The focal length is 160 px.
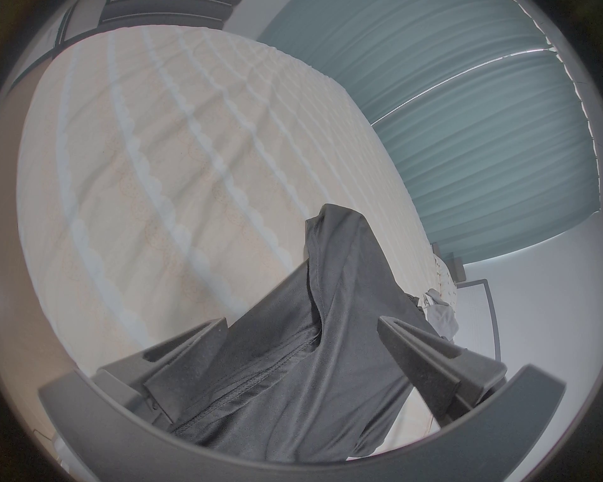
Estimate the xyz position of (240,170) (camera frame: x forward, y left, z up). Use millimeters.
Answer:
(178, 72, 84)

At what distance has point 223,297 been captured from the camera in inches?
5.21

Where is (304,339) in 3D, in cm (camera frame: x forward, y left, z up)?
(16.9, -0.3, -11.2)

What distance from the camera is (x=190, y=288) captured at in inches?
4.59

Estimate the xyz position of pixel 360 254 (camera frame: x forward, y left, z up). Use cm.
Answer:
(26.5, -9.9, -2.3)

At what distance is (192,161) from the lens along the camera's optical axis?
140 millimetres

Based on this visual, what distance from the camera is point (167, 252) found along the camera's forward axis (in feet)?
0.36

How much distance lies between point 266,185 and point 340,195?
0.17m

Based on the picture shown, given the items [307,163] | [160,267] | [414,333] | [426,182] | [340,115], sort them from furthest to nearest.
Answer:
[426,182] → [340,115] → [307,163] → [160,267] → [414,333]

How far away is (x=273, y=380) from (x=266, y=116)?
366 mm

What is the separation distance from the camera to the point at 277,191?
20.7cm

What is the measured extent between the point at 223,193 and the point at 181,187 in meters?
0.04

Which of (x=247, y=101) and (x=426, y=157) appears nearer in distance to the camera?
(x=247, y=101)

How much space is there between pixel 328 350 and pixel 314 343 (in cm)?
2.1

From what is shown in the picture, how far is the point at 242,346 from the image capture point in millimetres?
125

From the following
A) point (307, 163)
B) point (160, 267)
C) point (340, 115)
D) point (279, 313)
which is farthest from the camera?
point (340, 115)

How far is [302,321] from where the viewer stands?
0.577 feet

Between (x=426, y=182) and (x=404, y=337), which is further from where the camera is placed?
(x=426, y=182)

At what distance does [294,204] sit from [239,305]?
14.5cm

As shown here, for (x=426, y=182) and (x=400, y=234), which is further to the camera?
(x=426, y=182)

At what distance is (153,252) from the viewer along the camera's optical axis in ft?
0.34

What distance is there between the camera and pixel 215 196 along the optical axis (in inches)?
5.95

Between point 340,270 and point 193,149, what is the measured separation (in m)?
0.24
